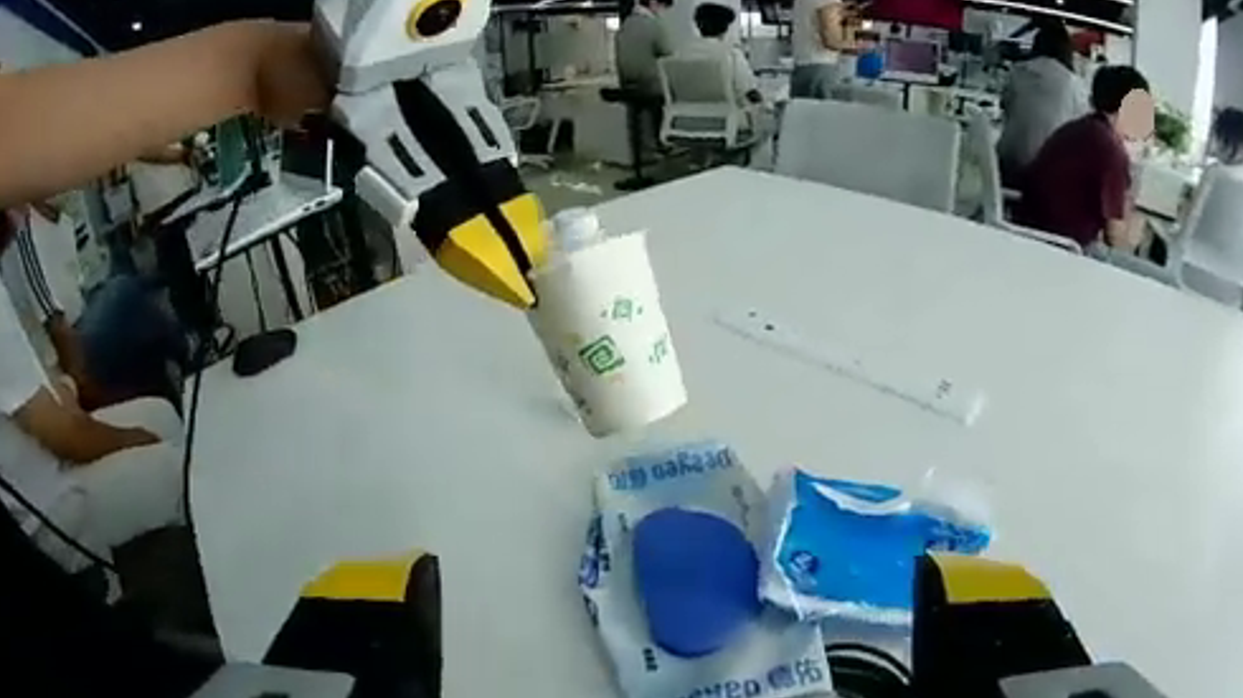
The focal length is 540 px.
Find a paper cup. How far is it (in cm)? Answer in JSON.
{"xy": [599, 323], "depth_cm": 23.1}
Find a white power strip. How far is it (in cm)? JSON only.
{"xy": [914, 381], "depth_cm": 49.7}
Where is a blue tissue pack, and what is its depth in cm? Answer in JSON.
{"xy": [848, 541], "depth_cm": 28.2}
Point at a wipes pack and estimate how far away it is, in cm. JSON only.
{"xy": [767, 666], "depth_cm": 24.0}
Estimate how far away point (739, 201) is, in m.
1.036
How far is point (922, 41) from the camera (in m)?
2.825
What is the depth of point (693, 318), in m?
0.626
